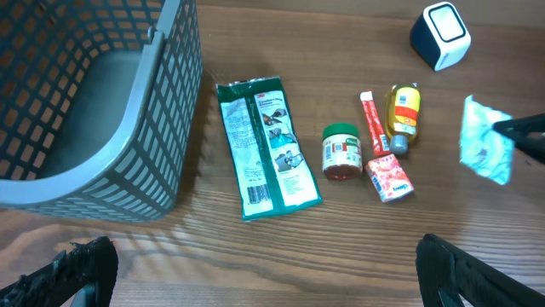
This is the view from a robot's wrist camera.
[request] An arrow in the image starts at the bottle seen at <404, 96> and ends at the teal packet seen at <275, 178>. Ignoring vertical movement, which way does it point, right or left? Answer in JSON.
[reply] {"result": "left"}
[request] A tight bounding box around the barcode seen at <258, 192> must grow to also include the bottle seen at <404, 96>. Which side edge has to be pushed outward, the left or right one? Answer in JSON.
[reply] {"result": "right"}
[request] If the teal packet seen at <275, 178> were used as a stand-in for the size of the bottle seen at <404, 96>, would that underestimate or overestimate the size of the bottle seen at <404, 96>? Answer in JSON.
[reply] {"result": "overestimate"}
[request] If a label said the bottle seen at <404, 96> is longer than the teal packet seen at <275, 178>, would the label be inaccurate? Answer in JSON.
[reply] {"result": "yes"}
